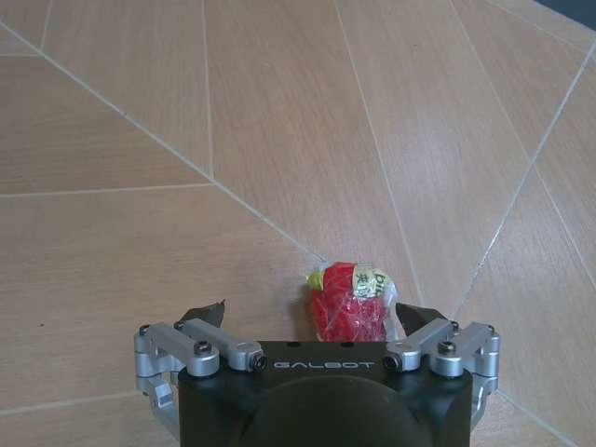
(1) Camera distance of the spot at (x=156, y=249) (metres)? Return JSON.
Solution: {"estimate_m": 0.247}
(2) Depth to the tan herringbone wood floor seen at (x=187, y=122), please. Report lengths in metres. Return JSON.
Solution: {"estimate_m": 0.293}
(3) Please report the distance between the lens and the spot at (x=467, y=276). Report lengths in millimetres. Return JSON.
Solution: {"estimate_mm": 266}
